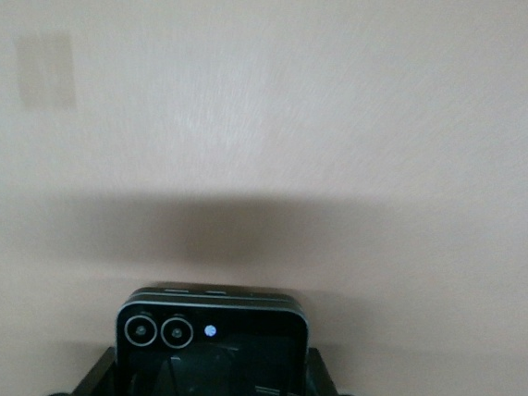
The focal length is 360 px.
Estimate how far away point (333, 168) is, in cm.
15.3
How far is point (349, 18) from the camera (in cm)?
14.4
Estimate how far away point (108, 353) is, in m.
0.146
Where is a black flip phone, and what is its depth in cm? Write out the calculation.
Pixel: (212, 358)
Edges: (116, 365), (305, 365)
Size in the image = 305 - 116 = 189 px
True size: about 6.9 cm
Distance = focal length * true size / size in the image = 360 * 6.9 / 189 = 13.1 cm
